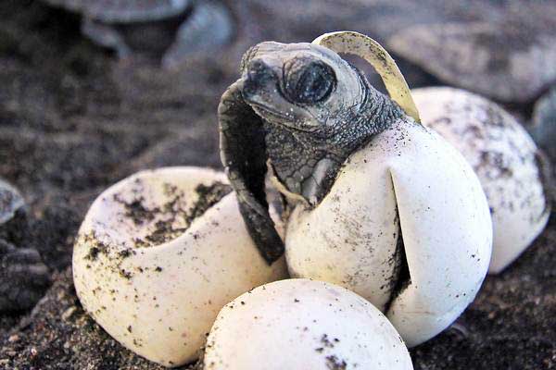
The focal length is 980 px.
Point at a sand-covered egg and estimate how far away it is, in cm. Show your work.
Location: (166, 260)
Opposite edges: (118, 339), (220, 173)
Span in the image = sqrt((220 - 118)^2 + (339 - 173)^2) = 195 px
Physical span ≈ 3.6 cm
Distance = focal length * physical span / span in the image = 980 * 3.6 / 195 = 18.1 cm
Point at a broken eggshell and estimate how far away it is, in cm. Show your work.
Location: (397, 220)
Opposite edges: (358, 34), (424, 339)
Span in the image = sqrt((424 - 358)^2 + (339 - 34)^2) = 312 px
Physical span ≈ 5.4 cm
Distance = focal length * physical span / span in the image = 980 * 5.4 / 312 = 17.0 cm
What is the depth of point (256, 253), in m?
0.18
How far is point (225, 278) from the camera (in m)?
0.18
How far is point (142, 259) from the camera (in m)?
0.18
